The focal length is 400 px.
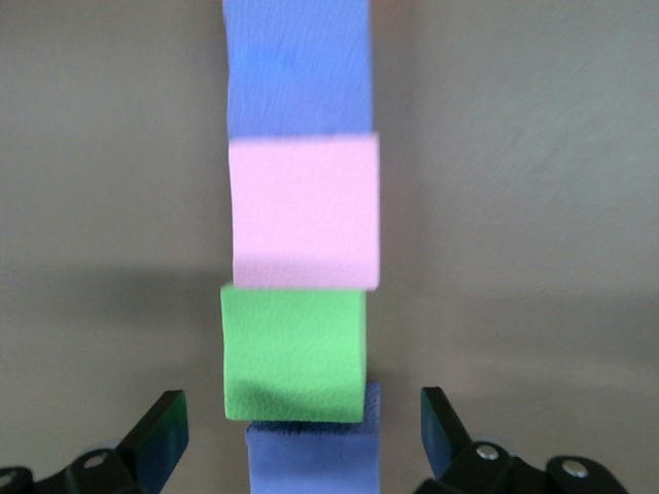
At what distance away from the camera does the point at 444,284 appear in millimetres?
219

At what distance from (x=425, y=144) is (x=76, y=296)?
226mm

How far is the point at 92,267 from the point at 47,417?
4.15 inches

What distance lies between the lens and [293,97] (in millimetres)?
160

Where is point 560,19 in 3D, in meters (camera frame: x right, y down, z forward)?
(0.115, -0.116, 0.199)

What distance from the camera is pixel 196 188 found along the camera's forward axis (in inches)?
8.98

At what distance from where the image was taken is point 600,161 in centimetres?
20.3

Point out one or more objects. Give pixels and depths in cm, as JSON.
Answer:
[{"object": "blue block", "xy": [311, 457], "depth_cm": 17.5}]

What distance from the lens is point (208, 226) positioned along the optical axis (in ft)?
0.753

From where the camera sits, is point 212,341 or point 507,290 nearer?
point 507,290

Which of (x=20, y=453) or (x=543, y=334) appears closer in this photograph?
(x=543, y=334)

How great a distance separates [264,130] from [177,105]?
0.093 meters

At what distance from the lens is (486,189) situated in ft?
0.693

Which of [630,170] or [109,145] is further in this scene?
[109,145]

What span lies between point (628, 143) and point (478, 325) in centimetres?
12.1

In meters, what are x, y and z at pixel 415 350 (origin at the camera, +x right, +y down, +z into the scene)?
(0.047, 0.057, 0.224)

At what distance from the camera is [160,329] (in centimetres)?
23.9

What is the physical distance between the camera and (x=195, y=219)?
0.230m
